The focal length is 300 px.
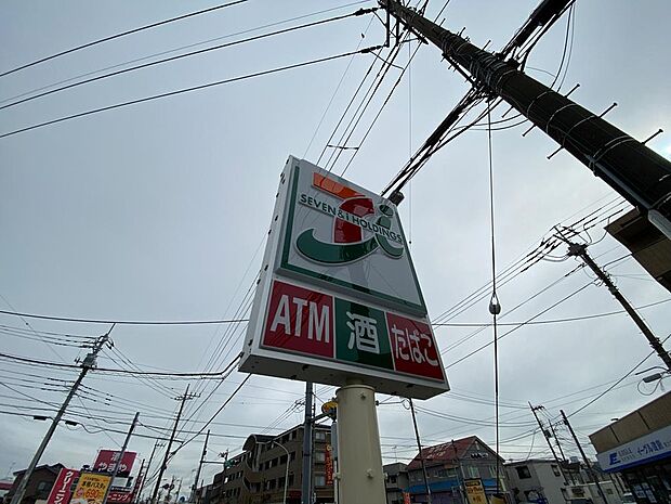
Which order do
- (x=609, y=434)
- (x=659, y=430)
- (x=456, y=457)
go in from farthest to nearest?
(x=456, y=457), (x=609, y=434), (x=659, y=430)

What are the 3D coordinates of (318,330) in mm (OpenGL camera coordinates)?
(-126, -586, -2242)

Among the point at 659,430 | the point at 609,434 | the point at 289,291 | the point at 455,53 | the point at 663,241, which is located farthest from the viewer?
the point at 609,434

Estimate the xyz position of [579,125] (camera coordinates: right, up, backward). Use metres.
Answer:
(2.14, 1.11, -2.61)

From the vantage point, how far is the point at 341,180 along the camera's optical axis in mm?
3988

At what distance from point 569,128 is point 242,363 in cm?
334

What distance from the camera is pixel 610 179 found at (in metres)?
2.36

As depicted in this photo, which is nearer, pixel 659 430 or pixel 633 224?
pixel 633 224

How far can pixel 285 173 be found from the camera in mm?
3701

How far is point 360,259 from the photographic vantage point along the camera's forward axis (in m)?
3.12

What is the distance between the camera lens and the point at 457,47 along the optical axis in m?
4.41

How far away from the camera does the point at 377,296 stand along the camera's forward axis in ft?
9.33

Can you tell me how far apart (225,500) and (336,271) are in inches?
2120

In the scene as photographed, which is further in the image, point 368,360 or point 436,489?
point 436,489

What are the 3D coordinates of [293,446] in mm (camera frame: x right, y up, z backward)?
(-4198, -19520, -30062)

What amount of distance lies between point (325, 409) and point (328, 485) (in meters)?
23.5

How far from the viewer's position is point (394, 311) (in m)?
2.90

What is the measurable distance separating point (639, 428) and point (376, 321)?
1436 cm

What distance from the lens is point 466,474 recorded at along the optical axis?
103 feet

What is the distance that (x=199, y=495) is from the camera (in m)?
58.6

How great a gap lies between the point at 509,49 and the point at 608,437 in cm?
1659

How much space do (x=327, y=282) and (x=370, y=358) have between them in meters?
0.72

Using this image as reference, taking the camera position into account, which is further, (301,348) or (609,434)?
(609,434)
